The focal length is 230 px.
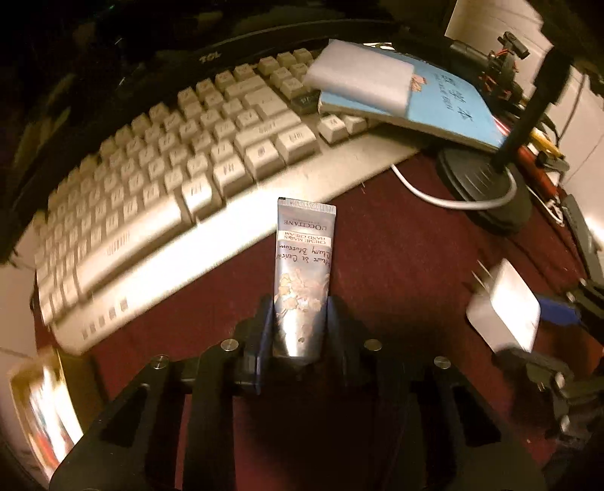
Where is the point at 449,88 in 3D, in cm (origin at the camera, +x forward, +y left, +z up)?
(15.0, -14.5, 15.3)

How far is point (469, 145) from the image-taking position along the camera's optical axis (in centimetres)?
13.6

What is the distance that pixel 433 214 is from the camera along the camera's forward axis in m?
0.146

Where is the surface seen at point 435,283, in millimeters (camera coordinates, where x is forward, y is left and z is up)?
(127, -85, -23)

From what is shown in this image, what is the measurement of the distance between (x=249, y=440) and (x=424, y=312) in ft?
0.418

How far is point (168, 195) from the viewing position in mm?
127

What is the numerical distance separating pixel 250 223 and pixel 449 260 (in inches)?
5.16

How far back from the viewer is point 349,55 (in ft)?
0.435

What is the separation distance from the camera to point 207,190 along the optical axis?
128 millimetres

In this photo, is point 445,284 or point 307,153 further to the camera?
point 307,153

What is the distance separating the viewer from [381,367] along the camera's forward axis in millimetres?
65

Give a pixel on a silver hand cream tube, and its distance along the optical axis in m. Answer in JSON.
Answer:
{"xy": [304, 272], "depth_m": 0.121}

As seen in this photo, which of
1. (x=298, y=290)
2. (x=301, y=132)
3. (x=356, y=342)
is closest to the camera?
(x=356, y=342)

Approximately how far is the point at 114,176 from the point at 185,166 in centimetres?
6.7

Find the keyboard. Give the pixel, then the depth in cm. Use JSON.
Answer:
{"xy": [170, 181], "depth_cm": 12.9}

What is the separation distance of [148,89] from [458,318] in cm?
27.3

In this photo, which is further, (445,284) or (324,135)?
(324,135)

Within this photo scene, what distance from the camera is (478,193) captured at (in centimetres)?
13.5

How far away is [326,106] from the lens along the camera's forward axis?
141 mm
